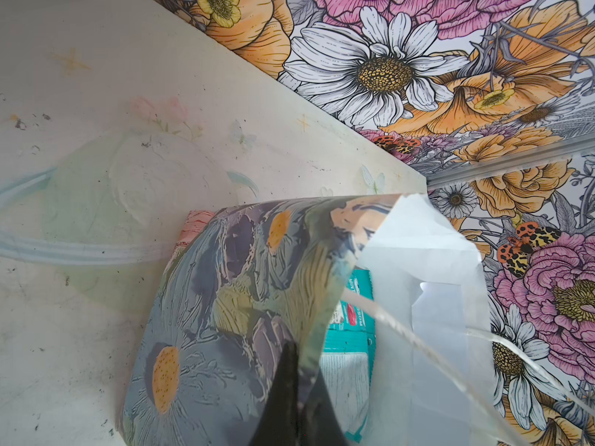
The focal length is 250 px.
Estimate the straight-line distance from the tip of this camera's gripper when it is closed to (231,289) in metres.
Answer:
0.060

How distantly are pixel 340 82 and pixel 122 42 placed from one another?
0.340m

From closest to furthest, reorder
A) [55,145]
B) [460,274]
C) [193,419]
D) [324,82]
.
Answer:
[193,419] < [460,274] < [55,145] < [324,82]

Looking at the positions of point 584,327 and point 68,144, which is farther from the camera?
point 584,327

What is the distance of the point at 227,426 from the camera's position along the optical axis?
11.6 centimetres

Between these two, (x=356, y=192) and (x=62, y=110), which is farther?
(x=356, y=192)

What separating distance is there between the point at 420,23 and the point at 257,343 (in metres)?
0.446

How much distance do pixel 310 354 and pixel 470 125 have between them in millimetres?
710

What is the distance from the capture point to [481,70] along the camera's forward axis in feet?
1.421

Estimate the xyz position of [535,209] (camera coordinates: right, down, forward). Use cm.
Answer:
(68.6, -3.7, 71.3)

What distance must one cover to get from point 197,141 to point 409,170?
25.94 inches

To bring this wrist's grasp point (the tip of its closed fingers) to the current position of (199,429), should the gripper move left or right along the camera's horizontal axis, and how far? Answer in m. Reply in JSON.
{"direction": "left", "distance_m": 0.050}

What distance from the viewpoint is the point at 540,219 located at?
70.3 cm

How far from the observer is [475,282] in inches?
7.52

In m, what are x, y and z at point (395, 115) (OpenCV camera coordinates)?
(0.224, -0.229, 0.561)

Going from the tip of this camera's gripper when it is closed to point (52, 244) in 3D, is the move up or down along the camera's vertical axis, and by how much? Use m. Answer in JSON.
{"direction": "up", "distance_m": 0.030}

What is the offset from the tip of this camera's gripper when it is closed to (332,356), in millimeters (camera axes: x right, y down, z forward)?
(27, 48, 101)

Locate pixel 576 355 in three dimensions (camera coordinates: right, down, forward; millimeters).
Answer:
(704, 311, 635)

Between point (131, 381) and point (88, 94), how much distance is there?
0.875 feet

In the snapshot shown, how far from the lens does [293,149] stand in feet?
1.451

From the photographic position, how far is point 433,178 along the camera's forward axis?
2.939 feet

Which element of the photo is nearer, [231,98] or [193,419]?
[193,419]

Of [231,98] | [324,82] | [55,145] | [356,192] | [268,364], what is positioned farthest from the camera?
[356,192]

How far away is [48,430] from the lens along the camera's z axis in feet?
0.695

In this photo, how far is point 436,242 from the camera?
0.574 feet

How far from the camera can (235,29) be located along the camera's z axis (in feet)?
1.199

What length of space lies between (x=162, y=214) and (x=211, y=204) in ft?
0.198
